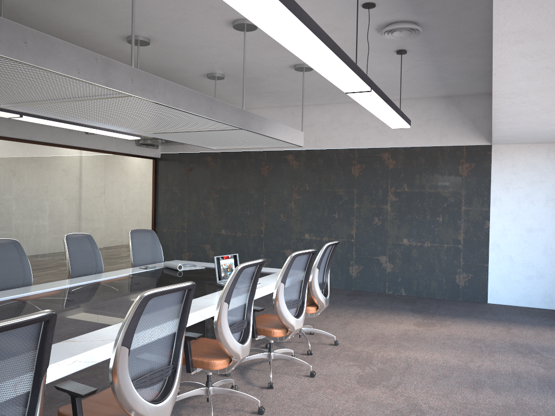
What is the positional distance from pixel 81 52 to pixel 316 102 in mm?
6107

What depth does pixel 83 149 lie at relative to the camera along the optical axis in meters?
8.50

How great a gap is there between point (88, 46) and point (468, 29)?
423 centimetres

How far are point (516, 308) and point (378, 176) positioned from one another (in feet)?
9.91

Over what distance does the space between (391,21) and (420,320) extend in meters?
3.89

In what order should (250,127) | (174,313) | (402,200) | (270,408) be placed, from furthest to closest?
(402,200)
(250,127)
(270,408)
(174,313)

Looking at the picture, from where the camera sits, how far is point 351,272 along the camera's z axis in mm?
8626

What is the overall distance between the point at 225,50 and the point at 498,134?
382 cm

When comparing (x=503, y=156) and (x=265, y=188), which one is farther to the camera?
(x=265, y=188)

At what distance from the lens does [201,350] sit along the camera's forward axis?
142 inches

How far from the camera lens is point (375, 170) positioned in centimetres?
843

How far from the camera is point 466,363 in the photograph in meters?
4.78

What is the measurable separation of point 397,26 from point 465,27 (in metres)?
0.74

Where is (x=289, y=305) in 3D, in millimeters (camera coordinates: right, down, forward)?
(107, 861, 4228)

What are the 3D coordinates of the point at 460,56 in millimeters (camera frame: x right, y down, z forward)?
(2194, -1812, 5748)

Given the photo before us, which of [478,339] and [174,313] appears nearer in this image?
[174,313]

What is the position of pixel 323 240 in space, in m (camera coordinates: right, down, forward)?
(0.85, 0.59, 8.83)

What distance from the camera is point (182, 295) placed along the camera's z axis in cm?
260

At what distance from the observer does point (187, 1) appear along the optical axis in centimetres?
429

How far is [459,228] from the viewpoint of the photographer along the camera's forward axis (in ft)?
25.8

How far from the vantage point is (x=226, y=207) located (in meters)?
9.66

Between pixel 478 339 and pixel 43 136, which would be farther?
pixel 43 136

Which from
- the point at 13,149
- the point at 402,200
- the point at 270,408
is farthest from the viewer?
the point at 402,200
